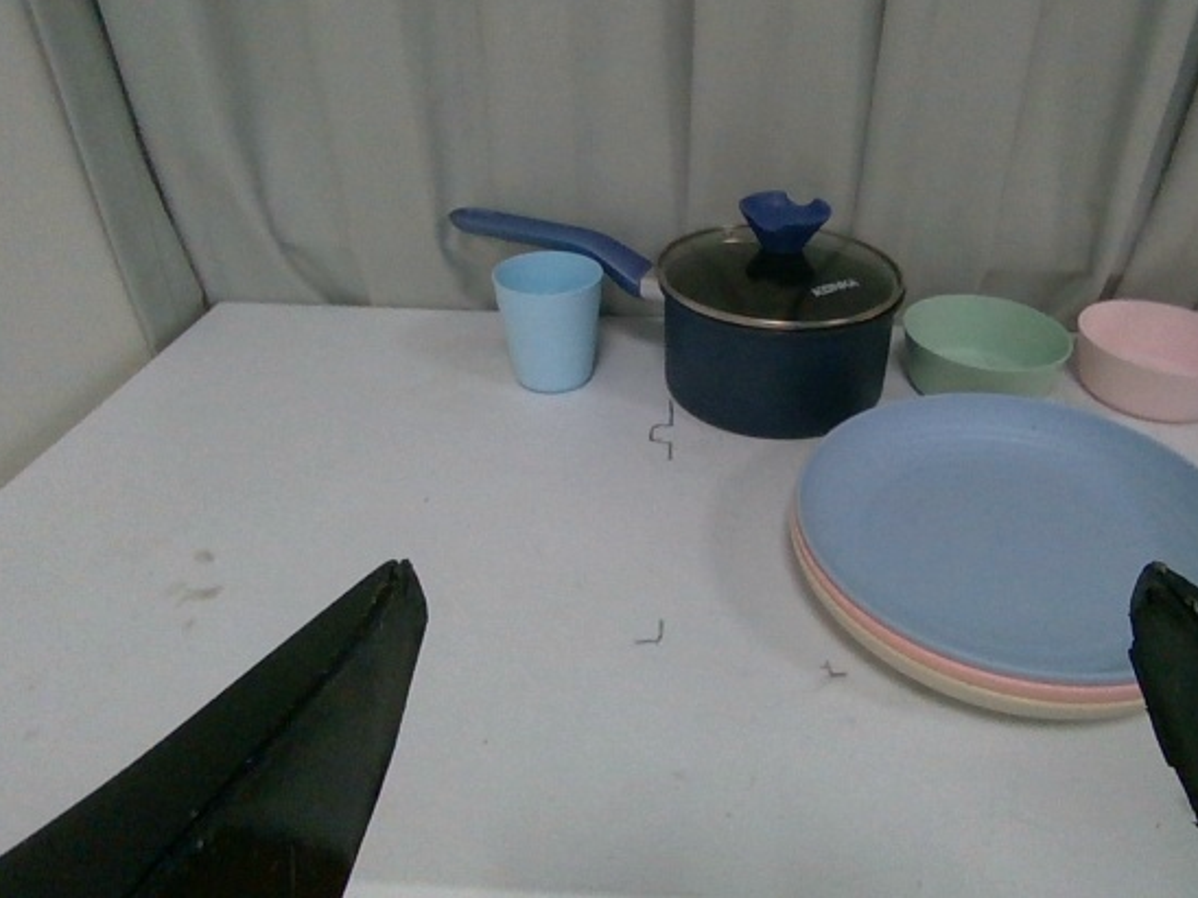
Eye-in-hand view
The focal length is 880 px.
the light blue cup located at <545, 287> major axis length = 4.0 inches
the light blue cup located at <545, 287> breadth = 2.5 inches
